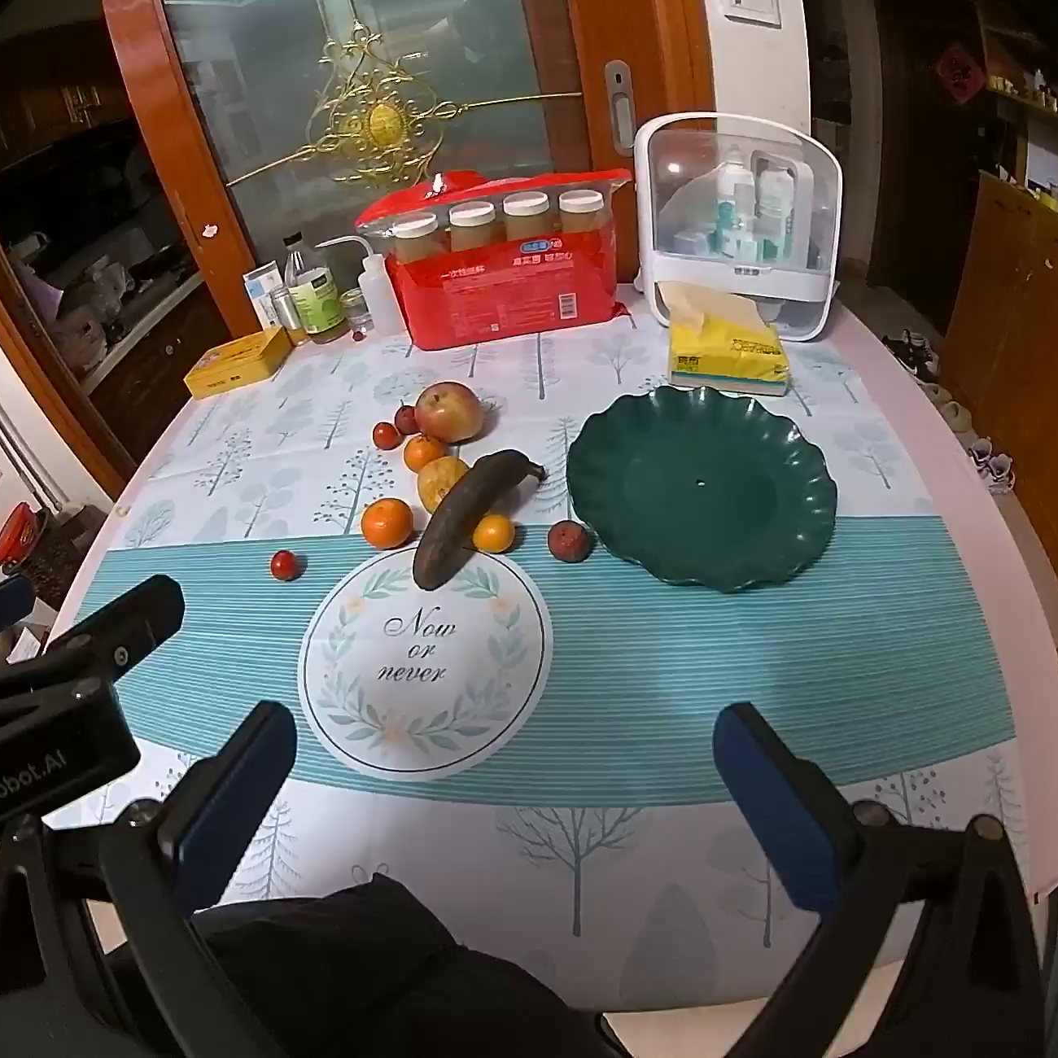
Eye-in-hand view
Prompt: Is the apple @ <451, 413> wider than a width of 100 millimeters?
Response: No.

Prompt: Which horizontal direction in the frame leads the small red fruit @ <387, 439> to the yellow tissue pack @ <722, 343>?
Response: Right.

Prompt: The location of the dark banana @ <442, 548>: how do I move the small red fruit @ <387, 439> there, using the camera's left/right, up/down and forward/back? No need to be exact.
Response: 76 millimeters to the right, 120 millimeters down and 124 millimeters back.

